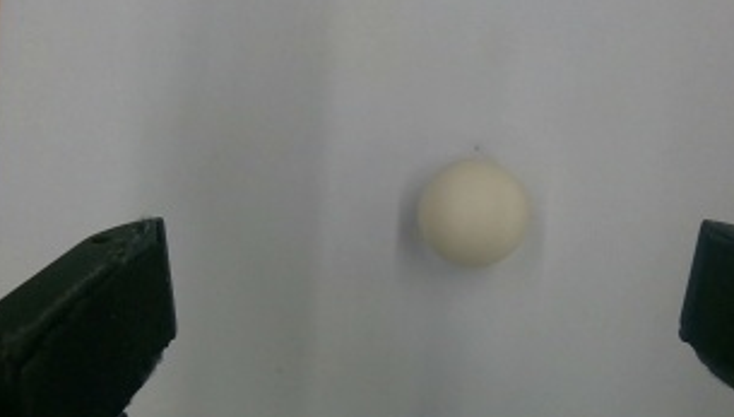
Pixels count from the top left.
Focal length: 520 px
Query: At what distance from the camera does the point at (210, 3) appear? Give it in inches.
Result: roughly 9.6 in
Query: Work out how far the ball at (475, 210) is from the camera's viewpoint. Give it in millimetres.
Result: roughly 177 mm
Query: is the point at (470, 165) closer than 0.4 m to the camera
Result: yes
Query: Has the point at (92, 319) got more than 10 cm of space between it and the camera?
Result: no
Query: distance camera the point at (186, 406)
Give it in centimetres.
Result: roughly 24.4 cm
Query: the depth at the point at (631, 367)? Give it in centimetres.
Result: roughly 20.1 cm
